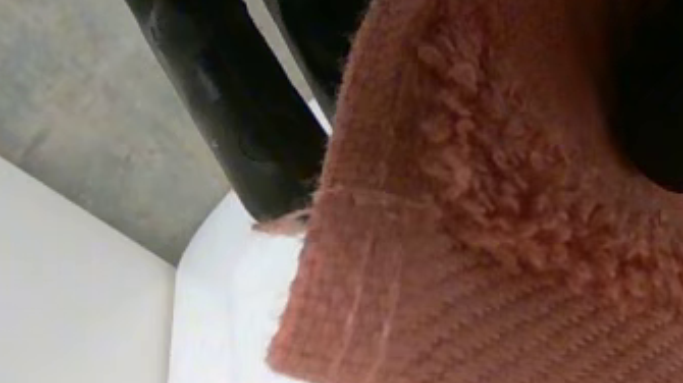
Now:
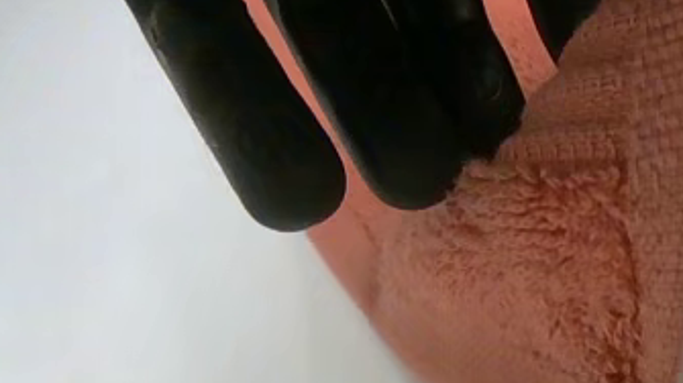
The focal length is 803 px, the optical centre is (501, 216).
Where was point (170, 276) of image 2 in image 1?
out of view
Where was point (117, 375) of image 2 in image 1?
out of view
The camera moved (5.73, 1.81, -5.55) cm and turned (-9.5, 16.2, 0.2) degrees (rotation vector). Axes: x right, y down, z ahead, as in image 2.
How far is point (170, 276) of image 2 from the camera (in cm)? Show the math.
Same point in image 1: out of view, so can't triangulate
Depth by eye ≈ 28.8 cm
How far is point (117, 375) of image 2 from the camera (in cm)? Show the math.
Same point in image 1: out of view, so can't triangulate
Depth by eye ≈ 27.8 cm
